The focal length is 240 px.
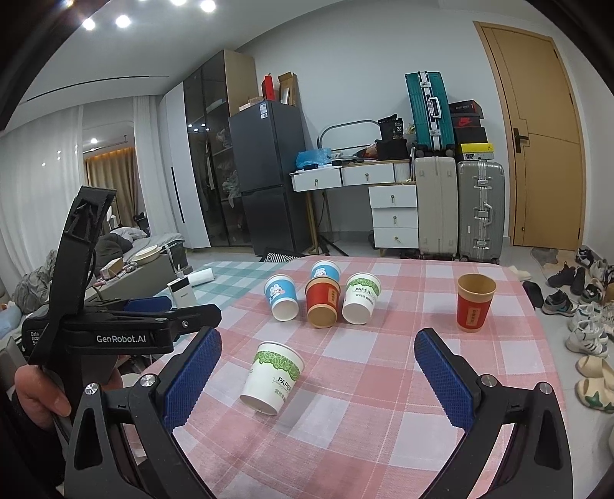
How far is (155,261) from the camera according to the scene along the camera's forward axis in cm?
101.6

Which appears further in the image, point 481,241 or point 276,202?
point 276,202

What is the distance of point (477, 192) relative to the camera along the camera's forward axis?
1.29m

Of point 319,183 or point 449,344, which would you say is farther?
point 319,183

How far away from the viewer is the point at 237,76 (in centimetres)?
188.6

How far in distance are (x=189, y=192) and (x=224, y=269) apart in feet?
6.86

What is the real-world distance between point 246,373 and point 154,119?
3.72 metres

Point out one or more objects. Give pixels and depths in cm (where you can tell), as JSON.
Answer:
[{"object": "green leaf band", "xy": [278, 361]}, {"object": "red cup", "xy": [475, 303], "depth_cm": 31.4}]

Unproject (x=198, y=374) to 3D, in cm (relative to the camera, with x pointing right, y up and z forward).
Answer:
(-5.1, -4.7, 8.4)

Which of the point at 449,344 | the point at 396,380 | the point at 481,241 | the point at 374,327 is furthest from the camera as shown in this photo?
the point at 481,241

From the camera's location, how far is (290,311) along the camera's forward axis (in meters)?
0.47

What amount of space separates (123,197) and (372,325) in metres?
5.21

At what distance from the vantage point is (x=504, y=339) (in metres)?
0.30

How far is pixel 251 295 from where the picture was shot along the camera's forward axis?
0.61m

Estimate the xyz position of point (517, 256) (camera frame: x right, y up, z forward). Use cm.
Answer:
(176.6, 8.0, 150.6)

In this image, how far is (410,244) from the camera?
1.72 meters

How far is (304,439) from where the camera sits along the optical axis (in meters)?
0.23

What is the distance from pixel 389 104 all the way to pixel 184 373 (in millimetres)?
2322
